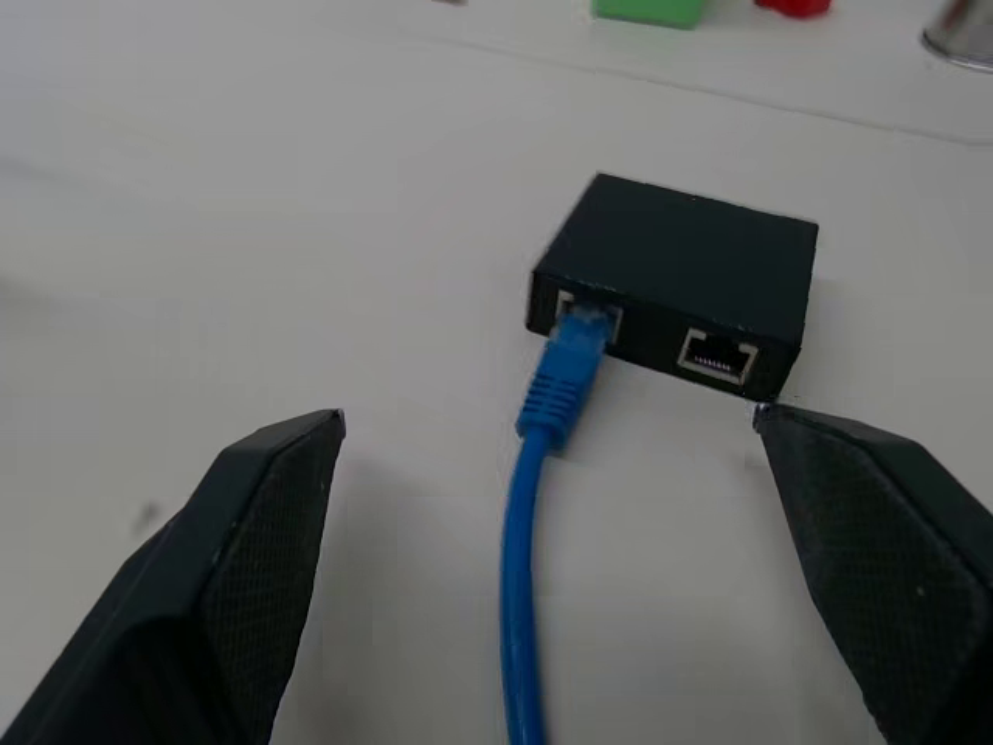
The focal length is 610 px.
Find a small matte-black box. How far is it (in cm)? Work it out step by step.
Position in the image: (702, 278)
Endpoints: (544, 255), (804, 316)
Apparent size = √((804 - 544)² + (316 - 255)²) = 267 px
Physical size ≈ 5.6 cm
Depth = focal length × physical size / apparent size = 610 × 5.6 / 267 = 12.8 cm
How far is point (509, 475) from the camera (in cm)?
11.9
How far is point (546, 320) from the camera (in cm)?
14.3
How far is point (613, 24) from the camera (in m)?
0.298
